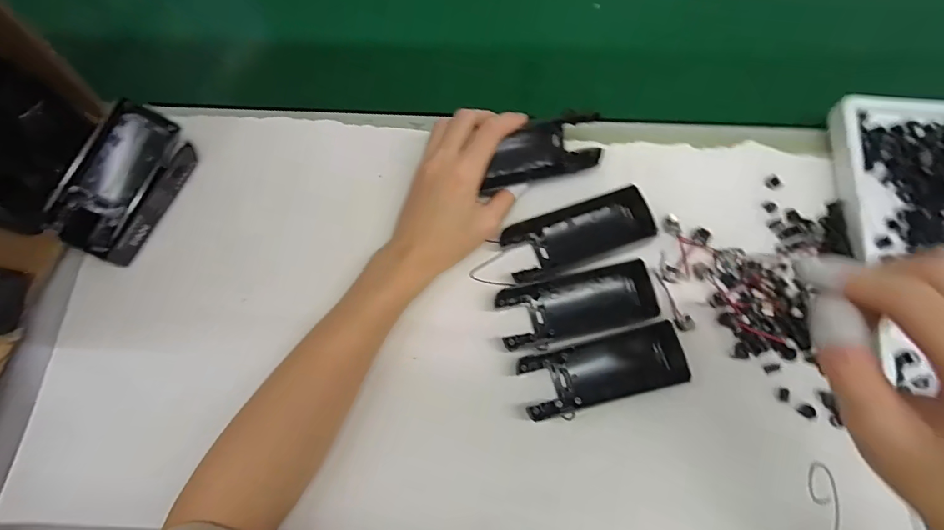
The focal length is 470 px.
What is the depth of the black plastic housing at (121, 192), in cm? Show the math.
Edge pixels: (165, 117), (75, 248)
Real size ≈ 12.0 cm
Apparent size = √((165 - 75)² + (248 - 117)²) = 159 px
Depth = focal length · real size / apparent size = 470 · 12.0 / 159 = 35.5 cm
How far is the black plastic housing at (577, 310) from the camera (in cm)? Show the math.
Edge pixels: (502, 340), (658, 305)
Real size ≈ 11.4 cm
Apparent size = √((658 - 502)² + (340 - 305)²) = 160 px
Depth = focal length · real size / apparent size = 470 · 11.4 / 160 = 33.5 cm
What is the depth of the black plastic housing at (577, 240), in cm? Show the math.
Edge pixels: (512, 274), (654, 220)
Real size ≈ 11.3 cm
Apparent size = √((654 - 512)² + (274 - 220)²) = 152 px
Depth = focal length · real size / apparent size = 470 · 11.3 / 152 = 34.9 cm
